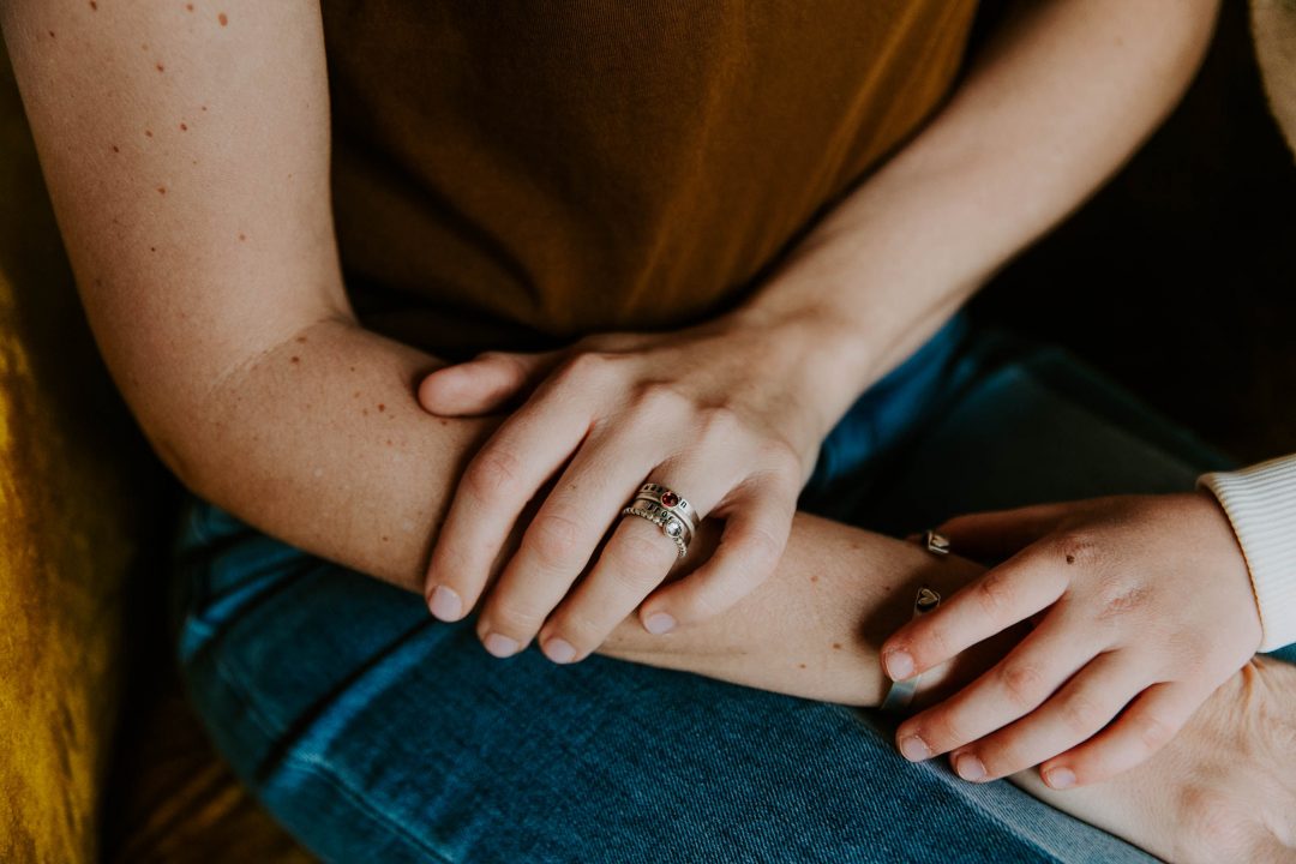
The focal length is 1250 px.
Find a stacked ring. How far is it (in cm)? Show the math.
Position in the image: (665, 514)
Edge pixels: (636, 492), (693, 535)
Size in pixels = √((693 − 636)² + (535 − 492)²) = 71 px
Actual size ≈ 2.0 cm
Distance from the camera = focal length × actual size ÷ size in pixels = 1250 × 2.0 ÷ 71 = 35.2 cm
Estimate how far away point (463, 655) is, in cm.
41.1
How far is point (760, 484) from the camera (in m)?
0.38
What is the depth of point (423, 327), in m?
0.44
